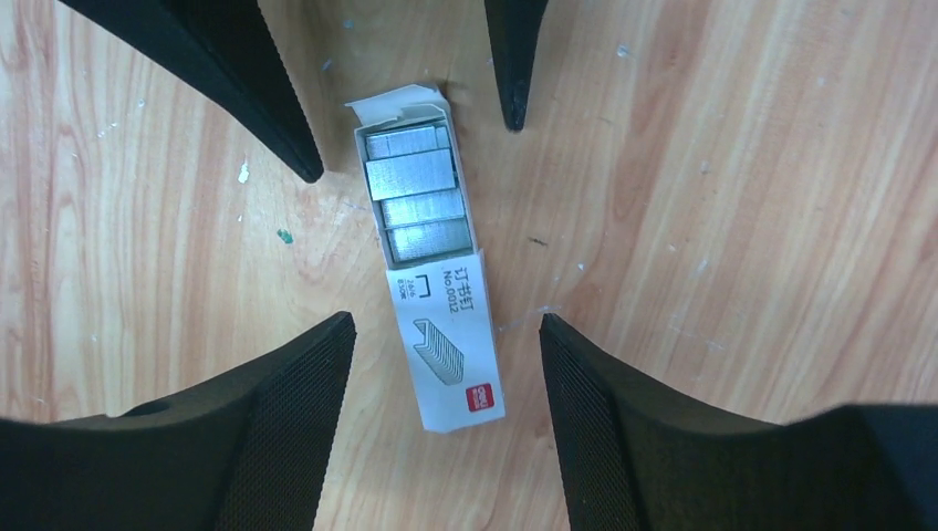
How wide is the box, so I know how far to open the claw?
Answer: 29 mm
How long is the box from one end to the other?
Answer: 106 mm
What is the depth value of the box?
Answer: 144 mm
